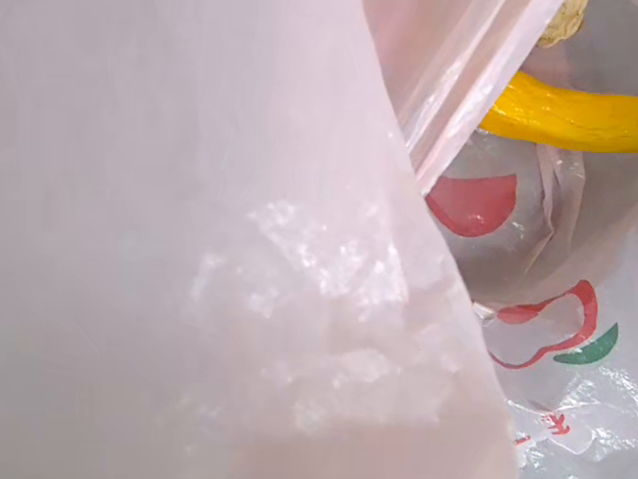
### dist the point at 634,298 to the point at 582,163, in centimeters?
about 10 centimeters

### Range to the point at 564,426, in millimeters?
about 251 millimeters

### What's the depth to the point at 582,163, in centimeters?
about 34 centimeters

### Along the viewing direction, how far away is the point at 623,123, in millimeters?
about 300 millimeters

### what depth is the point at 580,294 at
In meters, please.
about 0.27 meters

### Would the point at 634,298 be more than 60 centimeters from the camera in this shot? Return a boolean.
false

